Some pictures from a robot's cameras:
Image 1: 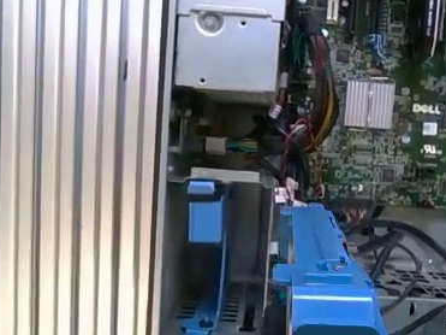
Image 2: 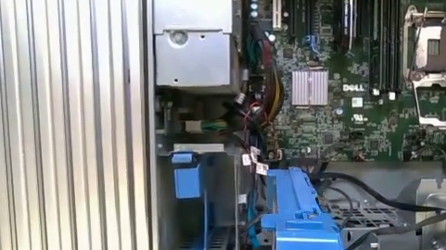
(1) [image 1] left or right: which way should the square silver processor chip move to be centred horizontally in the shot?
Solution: left
